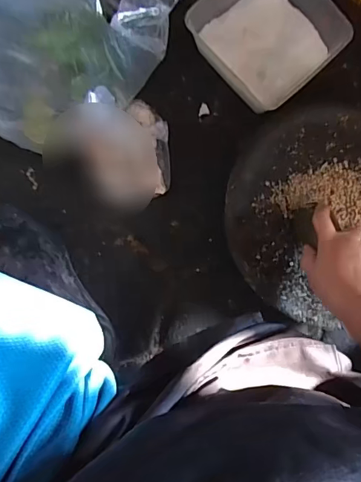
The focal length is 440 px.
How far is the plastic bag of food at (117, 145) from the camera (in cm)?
59.3
